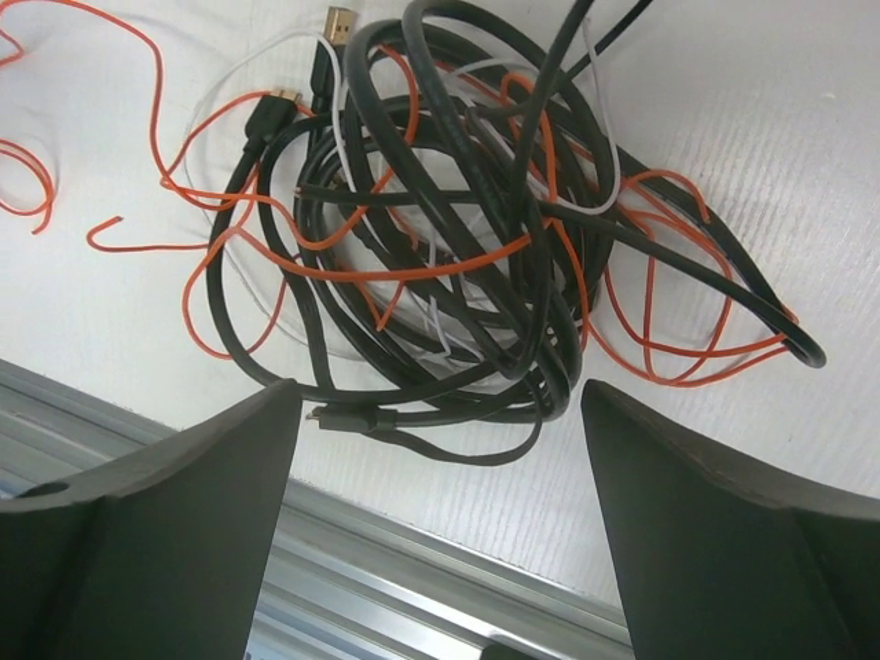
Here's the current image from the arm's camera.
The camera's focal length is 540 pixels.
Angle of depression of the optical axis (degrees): 66
